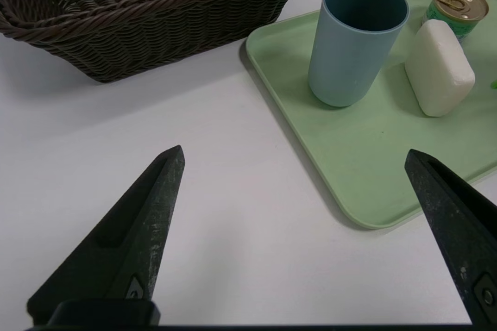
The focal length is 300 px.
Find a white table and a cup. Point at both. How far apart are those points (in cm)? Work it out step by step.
White table: at (234, 228), depth ~ 26.1 cm
Cup: at (352, 53), depth ~ 24.7 cm
Difference across the image ~ 17.9 cm
Depth difference = 26.1 - 24.7 = 1.4 cm
Total distance = sqrt(difference across the image**2 + depth difference**2) = sqrt(17.9**2 + 1.4**2) = 18.0 cm
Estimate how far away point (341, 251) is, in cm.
25.7
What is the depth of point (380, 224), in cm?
26.5
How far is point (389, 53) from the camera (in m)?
0.362
